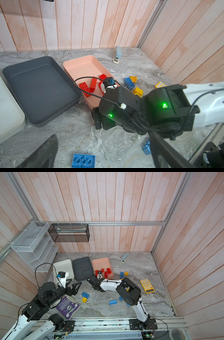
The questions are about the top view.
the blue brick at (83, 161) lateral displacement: Left: 5.5cm.
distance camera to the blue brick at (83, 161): 28.4cm.
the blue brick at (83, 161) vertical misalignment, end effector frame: Down: 22.8cm.
